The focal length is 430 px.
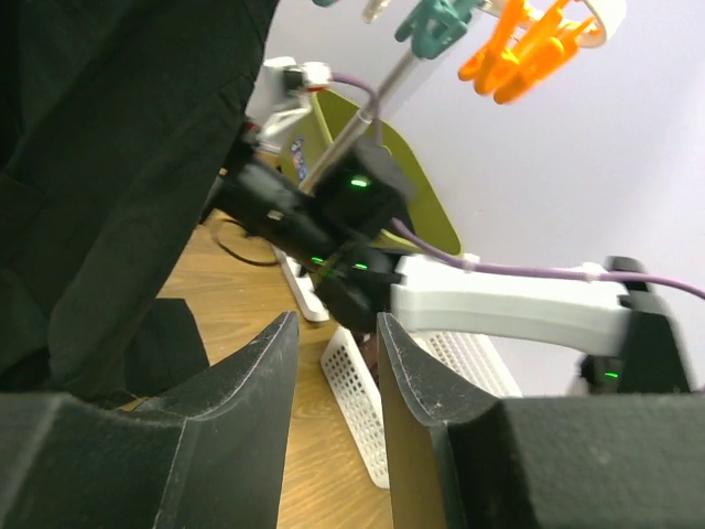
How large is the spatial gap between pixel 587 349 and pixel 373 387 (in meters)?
0.249

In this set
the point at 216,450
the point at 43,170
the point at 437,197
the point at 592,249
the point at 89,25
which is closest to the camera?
the point at 216,450

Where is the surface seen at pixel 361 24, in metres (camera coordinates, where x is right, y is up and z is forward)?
(0.011, 0.436, 0.762)

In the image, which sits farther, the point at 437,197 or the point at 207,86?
the point at 437,197

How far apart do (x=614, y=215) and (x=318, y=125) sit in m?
0.519

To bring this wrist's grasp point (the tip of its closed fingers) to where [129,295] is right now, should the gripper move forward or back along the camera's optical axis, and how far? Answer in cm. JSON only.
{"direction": "forward", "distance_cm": 11.3}

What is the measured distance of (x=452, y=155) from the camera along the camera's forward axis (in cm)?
90.2

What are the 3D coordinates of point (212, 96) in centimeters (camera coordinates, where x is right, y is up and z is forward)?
(-7.2, 8.7, 21.4)

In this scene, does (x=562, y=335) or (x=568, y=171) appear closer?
(x=562, y=335)

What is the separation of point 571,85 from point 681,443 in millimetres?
872

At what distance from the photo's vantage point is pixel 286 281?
686 mm

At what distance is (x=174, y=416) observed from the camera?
2.59 inches

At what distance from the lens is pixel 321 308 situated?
2.191 ft

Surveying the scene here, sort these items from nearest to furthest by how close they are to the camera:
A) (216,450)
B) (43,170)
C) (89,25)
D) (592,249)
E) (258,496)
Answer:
(216,450) → (258,496) → (89,25) → (43,170) → (592,249)

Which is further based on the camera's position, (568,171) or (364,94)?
(364,94)

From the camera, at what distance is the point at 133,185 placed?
0.778 ft

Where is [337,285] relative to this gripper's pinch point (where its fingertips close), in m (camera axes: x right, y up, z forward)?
(-0.009, 0.005, 0.216)

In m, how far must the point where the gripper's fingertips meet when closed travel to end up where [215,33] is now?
0.154

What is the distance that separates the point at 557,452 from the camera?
3.1 centimetres

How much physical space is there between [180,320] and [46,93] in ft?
1.081

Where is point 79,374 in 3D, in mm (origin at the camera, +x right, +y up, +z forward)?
(-177, -67, 275)

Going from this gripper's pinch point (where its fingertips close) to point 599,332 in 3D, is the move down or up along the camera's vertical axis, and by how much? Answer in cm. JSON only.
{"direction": "down", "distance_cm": 3.0}

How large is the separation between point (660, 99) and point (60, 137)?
0.799 meters

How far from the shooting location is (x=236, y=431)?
7.5 centimetres

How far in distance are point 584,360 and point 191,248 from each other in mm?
500

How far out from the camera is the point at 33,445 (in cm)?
3.4

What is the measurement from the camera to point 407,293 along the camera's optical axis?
0.362 meters
